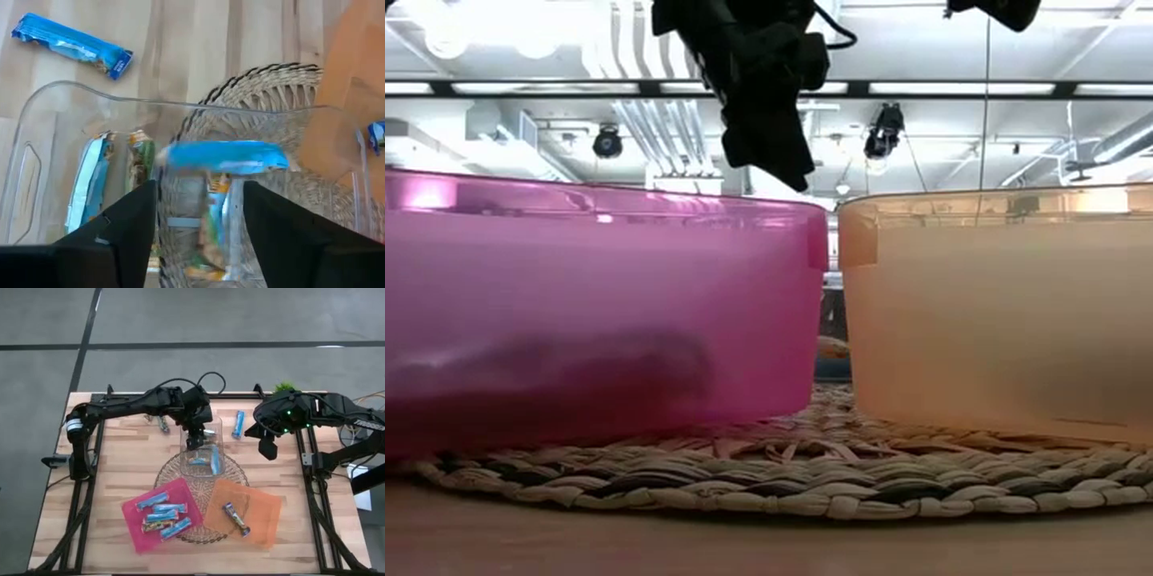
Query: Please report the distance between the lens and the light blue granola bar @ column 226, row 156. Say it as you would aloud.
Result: Two hundred forty-eight millimetres.
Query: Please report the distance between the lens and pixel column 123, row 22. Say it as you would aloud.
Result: Three hundred fourteen millimetres.
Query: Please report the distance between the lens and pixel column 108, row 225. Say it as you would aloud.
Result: Sixty-six millimetres.
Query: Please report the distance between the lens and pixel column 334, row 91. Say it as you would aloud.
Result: Three hundred thirty-seven millimetres.
